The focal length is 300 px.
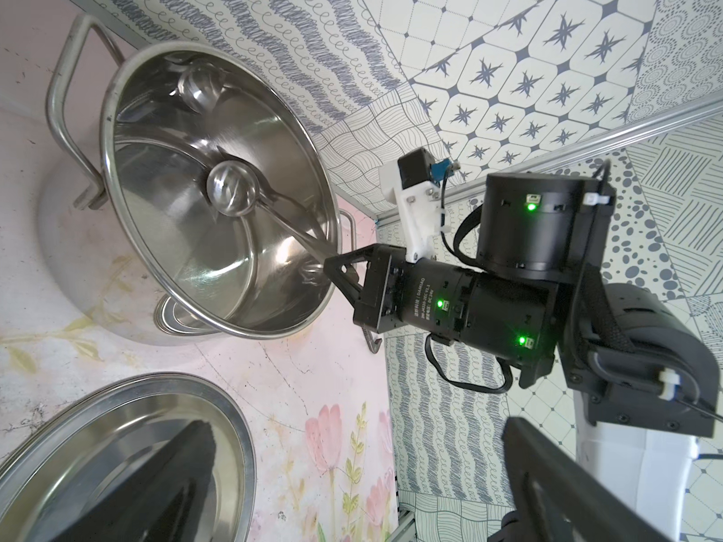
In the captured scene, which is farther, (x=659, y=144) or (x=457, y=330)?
(x=659, y=144)

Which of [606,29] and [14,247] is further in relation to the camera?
[606,29]

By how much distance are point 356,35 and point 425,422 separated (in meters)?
0.787

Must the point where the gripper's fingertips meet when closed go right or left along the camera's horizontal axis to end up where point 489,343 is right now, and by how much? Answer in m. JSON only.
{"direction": "right", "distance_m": 0.092}

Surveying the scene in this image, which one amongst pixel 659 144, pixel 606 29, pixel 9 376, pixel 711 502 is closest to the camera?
pixel 9 376

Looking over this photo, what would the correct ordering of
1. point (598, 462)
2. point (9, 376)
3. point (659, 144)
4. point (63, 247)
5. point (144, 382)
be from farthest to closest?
point (659, 144) > point (144, 382) > point (63, 247) > point (9, 376) > point (598, 462)

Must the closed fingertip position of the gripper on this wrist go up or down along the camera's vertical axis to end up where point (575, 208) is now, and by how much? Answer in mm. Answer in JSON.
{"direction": "up", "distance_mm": 84}

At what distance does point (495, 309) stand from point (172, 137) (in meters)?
0.422

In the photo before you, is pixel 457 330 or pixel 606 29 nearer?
pixel 457 330

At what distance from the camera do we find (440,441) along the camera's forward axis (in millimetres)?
758

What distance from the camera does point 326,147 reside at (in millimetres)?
646

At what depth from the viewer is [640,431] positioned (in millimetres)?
192

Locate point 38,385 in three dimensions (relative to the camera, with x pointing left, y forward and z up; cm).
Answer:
(27.8, 26.0, -9.3)

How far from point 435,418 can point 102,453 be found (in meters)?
0.678

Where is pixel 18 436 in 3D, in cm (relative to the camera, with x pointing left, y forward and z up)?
(27.8, 24.6, -12.6)

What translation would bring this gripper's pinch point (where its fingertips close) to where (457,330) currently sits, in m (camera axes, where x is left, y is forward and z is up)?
(-0.073, 0.134, 0.007)

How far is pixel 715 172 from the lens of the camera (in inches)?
23.07

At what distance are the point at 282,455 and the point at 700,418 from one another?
0.461m

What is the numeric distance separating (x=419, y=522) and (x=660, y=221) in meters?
0.818

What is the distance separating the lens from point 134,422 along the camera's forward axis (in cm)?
30.7

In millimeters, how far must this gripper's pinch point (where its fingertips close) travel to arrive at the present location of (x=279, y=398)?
425

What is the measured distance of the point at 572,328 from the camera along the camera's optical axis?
0.192 metres

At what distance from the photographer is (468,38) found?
454 millimetres

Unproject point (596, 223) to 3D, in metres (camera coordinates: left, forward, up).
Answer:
(-0.139, 0.181, 0.027)

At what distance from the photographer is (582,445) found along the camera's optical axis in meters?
0.216

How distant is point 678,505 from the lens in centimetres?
20.4

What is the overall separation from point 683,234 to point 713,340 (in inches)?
7.33
